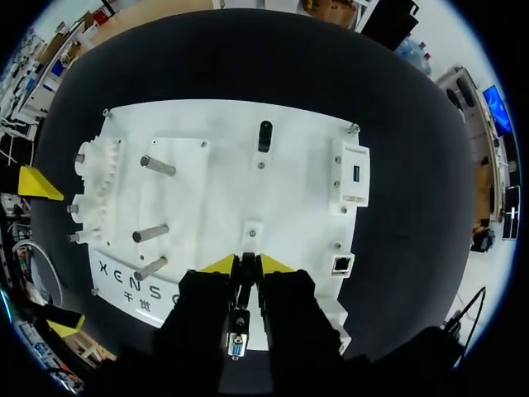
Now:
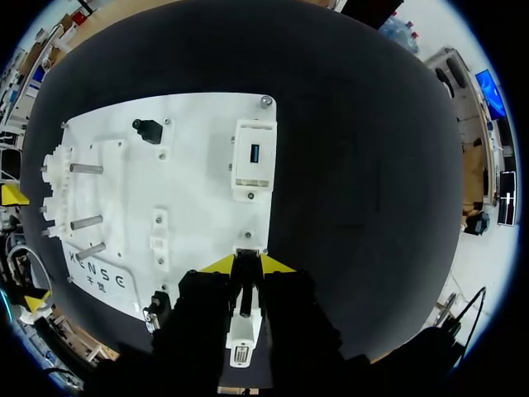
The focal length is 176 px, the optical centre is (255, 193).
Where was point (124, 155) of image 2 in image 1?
[208, 158]
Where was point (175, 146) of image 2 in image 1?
[274, 157]
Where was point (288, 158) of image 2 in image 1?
hidden
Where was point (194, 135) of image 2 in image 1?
[293, 149]
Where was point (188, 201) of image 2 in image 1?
[287, 213]
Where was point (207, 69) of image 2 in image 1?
[293, 85]
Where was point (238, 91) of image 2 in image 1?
[325, 113]
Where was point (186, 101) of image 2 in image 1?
[280, 113]
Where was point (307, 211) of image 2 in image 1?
[375, 223]
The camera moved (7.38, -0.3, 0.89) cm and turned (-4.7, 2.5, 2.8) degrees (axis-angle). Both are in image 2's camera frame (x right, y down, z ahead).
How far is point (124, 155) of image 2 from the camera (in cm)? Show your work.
In image 1: (208, 158)
Lens distortion: too large to triangulate
Depth by eye ≈ 12.8 cm
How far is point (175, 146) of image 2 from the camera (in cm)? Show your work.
In image 1: (274, 157)
Lens distortion: too large to triangulate
Depth by eye ≈ 13.2 cm
